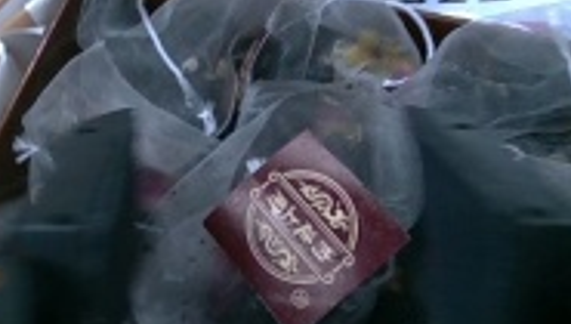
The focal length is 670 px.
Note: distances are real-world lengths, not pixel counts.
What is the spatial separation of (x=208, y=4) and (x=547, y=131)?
0.067m

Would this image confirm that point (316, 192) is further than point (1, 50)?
No

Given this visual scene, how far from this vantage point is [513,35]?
12.7cm

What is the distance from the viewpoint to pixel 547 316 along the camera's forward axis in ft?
0.243

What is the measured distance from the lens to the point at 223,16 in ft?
0.430

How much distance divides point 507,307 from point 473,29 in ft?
0.230

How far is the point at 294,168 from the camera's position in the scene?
0.310ft

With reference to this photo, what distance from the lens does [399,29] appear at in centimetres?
13.0

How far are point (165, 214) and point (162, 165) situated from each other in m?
0.033

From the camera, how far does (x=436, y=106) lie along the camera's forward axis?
123 mm

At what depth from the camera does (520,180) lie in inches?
3.07

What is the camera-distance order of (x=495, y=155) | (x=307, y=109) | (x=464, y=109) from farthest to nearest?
1. (x=464, y=109)
2. (x=307, y=109)
3. (x=495, y=155)

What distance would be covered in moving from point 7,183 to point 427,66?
0.084 m

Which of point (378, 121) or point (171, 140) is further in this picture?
point (171, 140)

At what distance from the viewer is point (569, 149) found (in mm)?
121

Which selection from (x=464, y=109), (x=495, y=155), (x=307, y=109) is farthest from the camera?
(x=464, y=109)

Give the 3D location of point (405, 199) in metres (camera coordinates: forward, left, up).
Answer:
(0.089, -0.015, -0.005)

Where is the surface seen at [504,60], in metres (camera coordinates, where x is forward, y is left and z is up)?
(0.125, -0.039, 0.019)

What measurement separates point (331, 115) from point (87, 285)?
48mm

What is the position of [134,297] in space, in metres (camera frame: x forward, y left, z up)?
(0.103, 0.023, -0.021)

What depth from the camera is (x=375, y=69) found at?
5.00 inches

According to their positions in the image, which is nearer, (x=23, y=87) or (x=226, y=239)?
(x=226, y=239)
